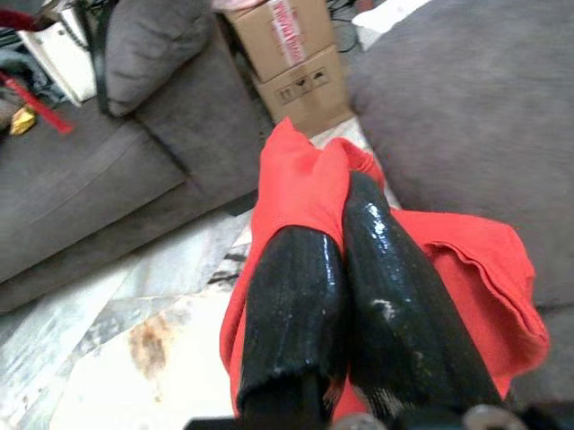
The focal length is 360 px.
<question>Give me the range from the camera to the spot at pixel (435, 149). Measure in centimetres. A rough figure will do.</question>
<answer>26</answer>
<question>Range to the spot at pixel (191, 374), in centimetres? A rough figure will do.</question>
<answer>81</answer>
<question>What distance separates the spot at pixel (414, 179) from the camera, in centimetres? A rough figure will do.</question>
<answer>27</answer>
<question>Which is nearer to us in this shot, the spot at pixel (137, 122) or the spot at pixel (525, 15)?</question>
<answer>spot at pixel (525, 15)</answer>
